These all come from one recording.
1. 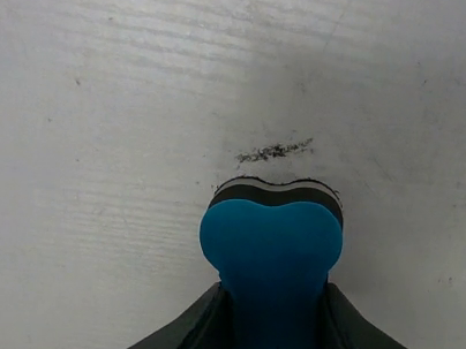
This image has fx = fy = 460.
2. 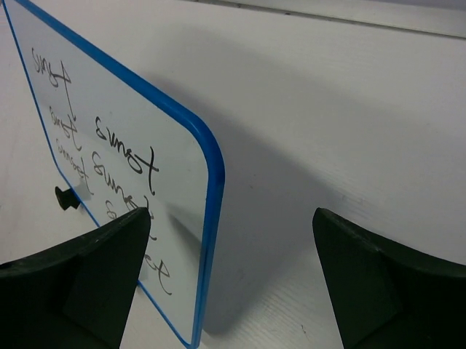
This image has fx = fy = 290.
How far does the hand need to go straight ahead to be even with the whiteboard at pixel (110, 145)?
2.1 inches.
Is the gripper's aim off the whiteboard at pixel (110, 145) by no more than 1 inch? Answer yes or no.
No.
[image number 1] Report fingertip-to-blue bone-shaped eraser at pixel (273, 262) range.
0.9 inches.
